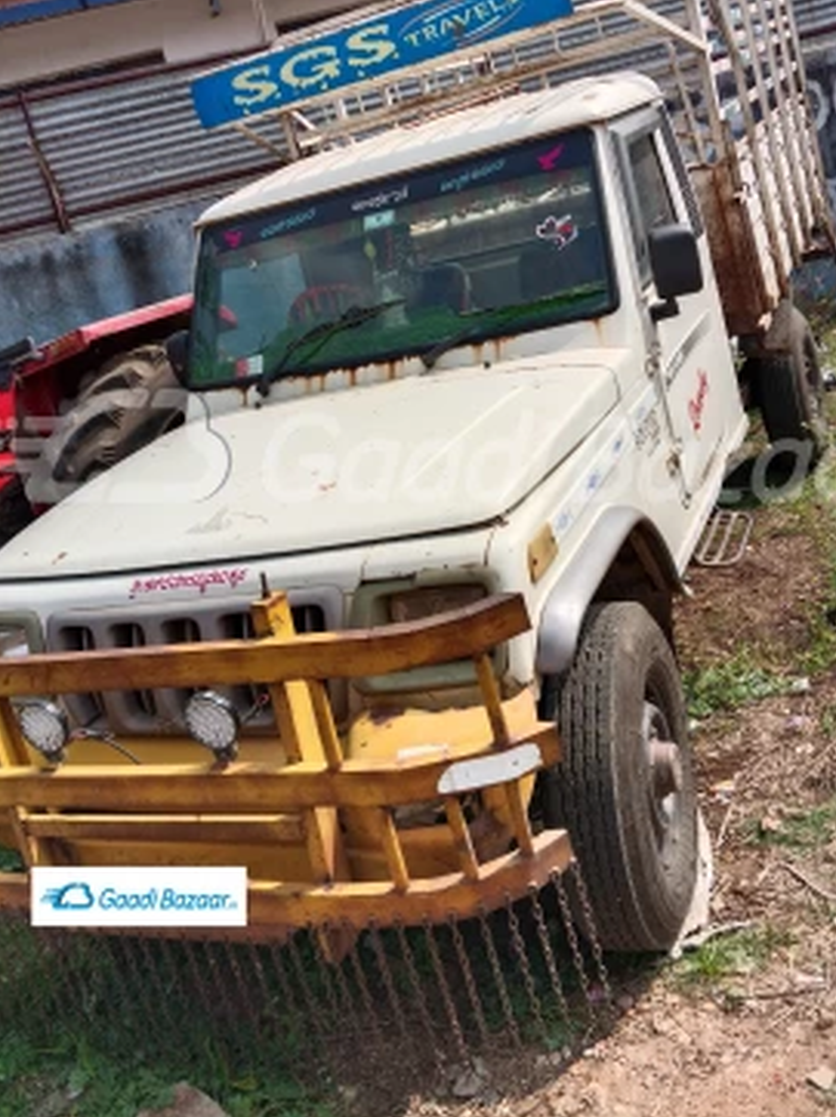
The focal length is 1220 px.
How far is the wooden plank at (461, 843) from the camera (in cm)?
245.1
